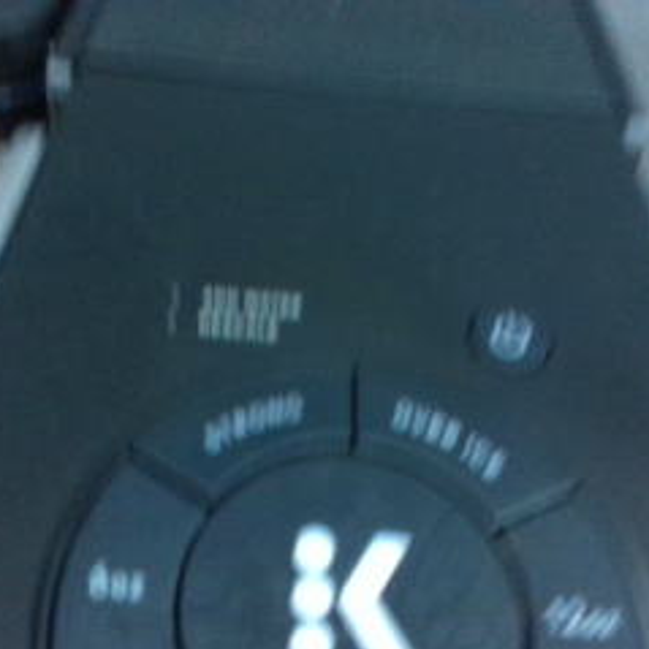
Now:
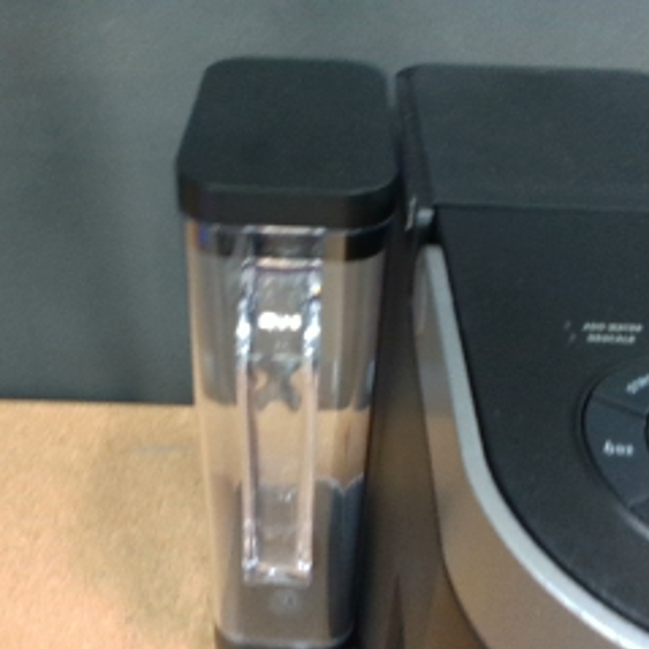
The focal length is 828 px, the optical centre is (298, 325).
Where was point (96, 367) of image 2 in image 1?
out of view
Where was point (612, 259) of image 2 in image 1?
[318, 173]
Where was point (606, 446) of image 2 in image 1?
[95, 579]
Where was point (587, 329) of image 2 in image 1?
[204, 305]
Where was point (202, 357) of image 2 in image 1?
out of view
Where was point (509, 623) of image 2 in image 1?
out of view
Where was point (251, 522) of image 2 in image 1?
out of view
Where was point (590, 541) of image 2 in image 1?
out of view
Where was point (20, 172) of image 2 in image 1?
out of view
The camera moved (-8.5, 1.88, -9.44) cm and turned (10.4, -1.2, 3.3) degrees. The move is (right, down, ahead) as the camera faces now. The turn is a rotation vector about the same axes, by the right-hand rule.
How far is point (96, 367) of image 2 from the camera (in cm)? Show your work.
In image 1: out of view, so can't triangulate
Depth by eye ≈ 62.9 cm
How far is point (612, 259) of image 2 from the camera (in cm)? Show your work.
In image 1: (318, 173)
Lens distortion: small
With the camera's turn undone = (318, 173) rotated by (-10.4, 1.2, -3.3) degrees = (331, 323)
Shift in x = 331 - 612 = -281 px
Pixels from centre = 331 - 298 = 33 px
Depth = (focal length * move right - pixels from centre * move ahead) / shift = (828 * (-8.5) - 33 * (-9.44)) / (-281) = (-7038 - (-311.52)) / (-281) = -6726.48 / (-281) = 23.9 cm
